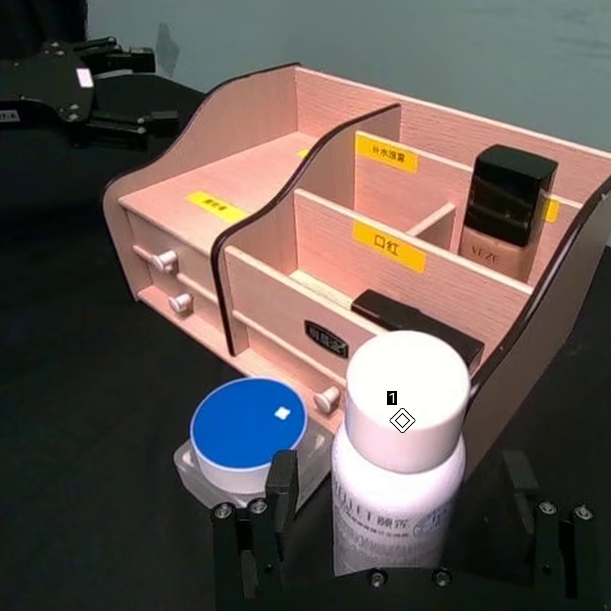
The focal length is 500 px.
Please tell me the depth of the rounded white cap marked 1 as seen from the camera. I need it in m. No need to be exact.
roughly 0.13m
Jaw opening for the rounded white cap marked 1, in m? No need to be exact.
roughly 0.03m
